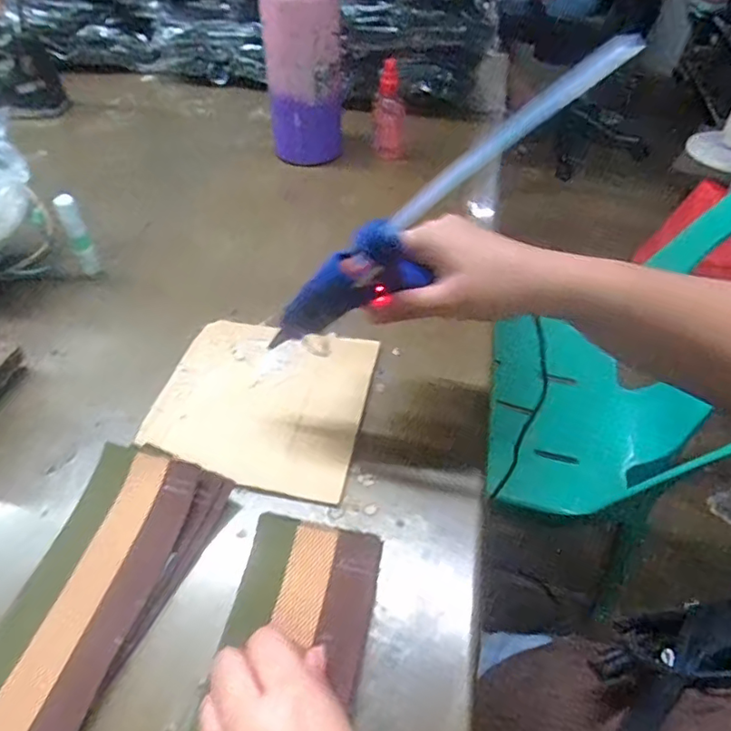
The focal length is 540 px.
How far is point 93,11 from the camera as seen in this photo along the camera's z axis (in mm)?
852

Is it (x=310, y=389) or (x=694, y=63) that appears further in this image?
(x=694, y=63)

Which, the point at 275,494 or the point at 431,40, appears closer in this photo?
the point at 275,494

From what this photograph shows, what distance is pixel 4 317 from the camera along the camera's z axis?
0.497 m

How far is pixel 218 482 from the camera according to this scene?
36.9cm

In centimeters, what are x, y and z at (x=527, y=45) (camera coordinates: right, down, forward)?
(63.3, -125.4, 211.0)

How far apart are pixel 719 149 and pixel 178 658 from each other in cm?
200.8

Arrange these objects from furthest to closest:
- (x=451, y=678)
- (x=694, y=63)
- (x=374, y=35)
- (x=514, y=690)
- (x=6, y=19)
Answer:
(x=694, y=63) > (x=6, y=19) > (x=374, y=35) > (x=514, y=690) > (x=451, y=678)

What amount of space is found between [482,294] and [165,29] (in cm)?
77.4

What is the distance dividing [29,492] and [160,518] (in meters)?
0.106

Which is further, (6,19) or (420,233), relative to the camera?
(6,19)

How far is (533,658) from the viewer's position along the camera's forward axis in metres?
0.435

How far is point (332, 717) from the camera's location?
0.230 metres

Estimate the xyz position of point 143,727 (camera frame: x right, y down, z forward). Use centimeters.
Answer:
(-11.5, 18.8, 28.4)

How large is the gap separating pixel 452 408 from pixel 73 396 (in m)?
0.302

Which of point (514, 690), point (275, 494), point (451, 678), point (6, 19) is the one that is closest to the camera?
point (451, 678)

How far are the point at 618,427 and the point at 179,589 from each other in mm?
640

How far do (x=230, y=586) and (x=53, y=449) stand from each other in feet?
0.582

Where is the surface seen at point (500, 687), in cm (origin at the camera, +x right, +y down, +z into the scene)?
(10.3, 24.7, 42.6)

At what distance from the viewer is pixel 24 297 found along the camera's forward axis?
1.700 ft

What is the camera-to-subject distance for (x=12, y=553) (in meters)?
0.358

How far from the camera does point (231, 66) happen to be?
85.2 cm

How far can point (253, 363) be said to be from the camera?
0.454m
